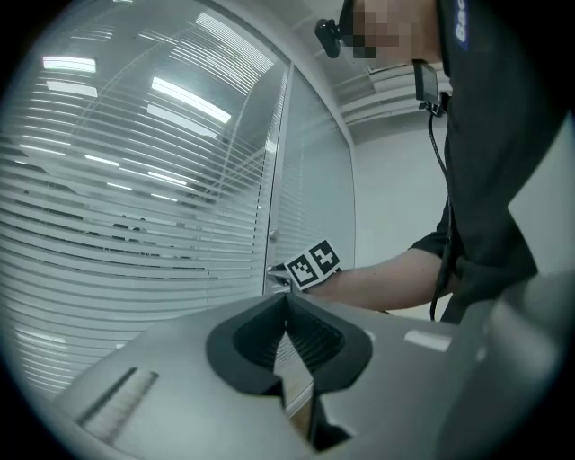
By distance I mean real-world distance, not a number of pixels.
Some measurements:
The estimated distance from pixel (225, 278) to pixel (380, 153) is one hundred sixty-six centimetres.
The scene depth at pixel (381, 303) is nineteen centimetres.
Pixel (364, 236) sits deeper in the scene than pixel (225, 278), by seventy centimetres.
When pixel (380, 153) and pixel (207, 246) are compared by distance to the camera, the closer is pixel (207, 246).
In this image, the depth of pixel (279, 181) is roughly forty-five centimetres.
Taking depth into account, pixel (364, 236) and pixel (279, 181) are eighty-nine centimetres apart.
